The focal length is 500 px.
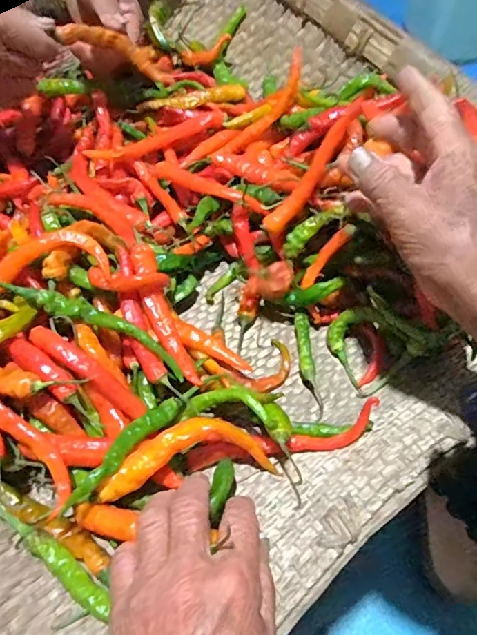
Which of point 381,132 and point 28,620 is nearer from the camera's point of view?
point 28,620

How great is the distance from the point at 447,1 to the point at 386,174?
1.280 meters

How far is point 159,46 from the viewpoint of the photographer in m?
0.585

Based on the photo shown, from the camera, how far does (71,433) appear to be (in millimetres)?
320

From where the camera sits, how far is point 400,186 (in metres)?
0.282

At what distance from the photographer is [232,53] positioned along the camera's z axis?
61.1 cm

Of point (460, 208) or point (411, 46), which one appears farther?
point (411, 46)

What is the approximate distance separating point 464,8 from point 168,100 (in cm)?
110.8

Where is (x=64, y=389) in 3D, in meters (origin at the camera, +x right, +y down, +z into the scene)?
(-0.108, 0.045, 0.312)

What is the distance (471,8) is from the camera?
126.0cm

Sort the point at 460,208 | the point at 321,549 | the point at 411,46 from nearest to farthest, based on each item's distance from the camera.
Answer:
the point at 460,208 < the point at 321,549 < the point at 411,46

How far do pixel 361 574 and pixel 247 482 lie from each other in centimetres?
40.2

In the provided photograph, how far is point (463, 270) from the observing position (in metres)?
0.260

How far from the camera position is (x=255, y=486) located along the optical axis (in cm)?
34.1

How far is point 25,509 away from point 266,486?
15.5 cm

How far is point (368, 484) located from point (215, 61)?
0.500 m

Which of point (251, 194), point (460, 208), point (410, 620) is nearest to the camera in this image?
point (460, 208)

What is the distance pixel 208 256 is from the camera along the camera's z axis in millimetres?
440

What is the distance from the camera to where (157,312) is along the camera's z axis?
1.179 ft

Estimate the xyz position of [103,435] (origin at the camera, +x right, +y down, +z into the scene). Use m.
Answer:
(-0.089, 0.078, 0.328)

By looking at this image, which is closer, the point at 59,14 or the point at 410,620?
the point at 59,14

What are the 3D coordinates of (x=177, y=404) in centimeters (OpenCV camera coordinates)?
(-4.1, 5.8, 33.3)

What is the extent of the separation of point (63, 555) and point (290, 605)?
13.4 centimetres
